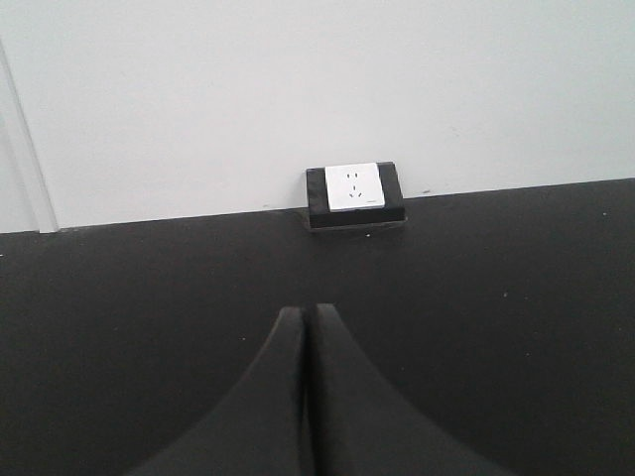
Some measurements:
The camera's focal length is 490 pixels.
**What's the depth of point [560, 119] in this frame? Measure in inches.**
approx. 31.2 in

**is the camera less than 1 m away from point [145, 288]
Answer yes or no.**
yes

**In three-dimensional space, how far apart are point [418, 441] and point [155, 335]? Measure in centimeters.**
approx. 51.4 cm

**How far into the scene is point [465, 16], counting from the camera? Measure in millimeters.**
approx. 720 mm

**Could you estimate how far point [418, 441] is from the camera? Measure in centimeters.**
approx. 6.4 cm

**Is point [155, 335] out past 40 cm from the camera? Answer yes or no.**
yes

